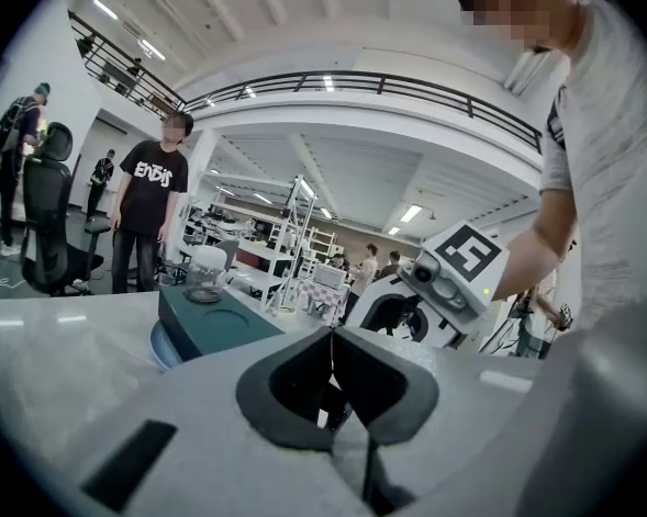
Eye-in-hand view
pixel column 434, row 181 compared to pixel column 370, row 141, nearer ... pixel column 370, row 141
deeper of pixel column 342, row 177 and pixel column 442, row 124 ... pixel column 342, row 177
pixel column 326, row 293 camera range ... 2.28 meters
farther target (pixel column 244, row 155, pixel column 321, row 321) ... pixel column 244, row 155
